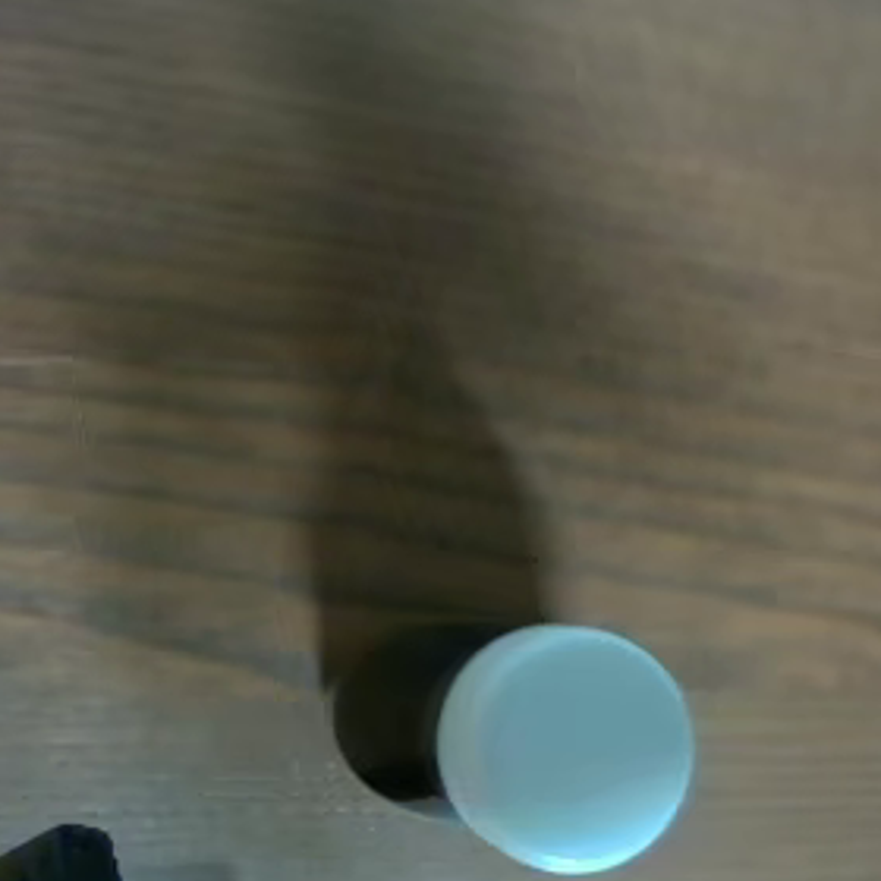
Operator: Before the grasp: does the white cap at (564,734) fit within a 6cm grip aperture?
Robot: yes
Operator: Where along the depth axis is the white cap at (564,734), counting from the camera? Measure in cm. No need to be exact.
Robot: 12cm
